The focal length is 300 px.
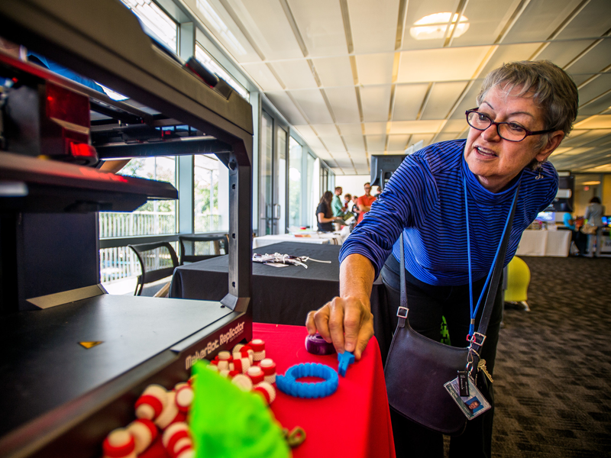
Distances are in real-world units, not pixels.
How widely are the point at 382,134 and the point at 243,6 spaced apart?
204 inches

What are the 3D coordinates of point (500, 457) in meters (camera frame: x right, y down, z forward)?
(0.82, 0.96, 1.27)

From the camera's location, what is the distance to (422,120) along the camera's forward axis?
20.8ft

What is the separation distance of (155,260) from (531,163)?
8.55 feet

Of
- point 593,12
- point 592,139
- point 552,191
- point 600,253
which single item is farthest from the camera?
point 600,253

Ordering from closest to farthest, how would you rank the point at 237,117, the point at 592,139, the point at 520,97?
the point at 237,117, the point at 520,97, the point at 592,139

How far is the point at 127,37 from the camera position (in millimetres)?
337

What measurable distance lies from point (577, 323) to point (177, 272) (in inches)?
145

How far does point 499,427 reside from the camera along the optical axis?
147 cm

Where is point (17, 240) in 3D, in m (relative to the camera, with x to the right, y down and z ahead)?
(-0.57, 0.02, 0.60)

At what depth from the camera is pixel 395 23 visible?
3131 millimetres

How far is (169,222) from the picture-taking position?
12.2ft

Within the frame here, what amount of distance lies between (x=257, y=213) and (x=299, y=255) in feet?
10.5

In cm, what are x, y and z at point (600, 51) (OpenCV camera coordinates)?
(356, -214, 365)

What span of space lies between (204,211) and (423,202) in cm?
385

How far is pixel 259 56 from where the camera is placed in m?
3.89

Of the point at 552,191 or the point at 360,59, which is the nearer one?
the point at 552,191

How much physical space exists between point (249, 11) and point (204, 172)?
196cm

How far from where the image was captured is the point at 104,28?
31 centimetres

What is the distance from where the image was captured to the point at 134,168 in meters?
3.05

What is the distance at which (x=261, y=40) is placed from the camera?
11.6 feet

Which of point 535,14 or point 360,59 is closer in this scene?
point 535,14

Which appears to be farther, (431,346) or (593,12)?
(593,12)
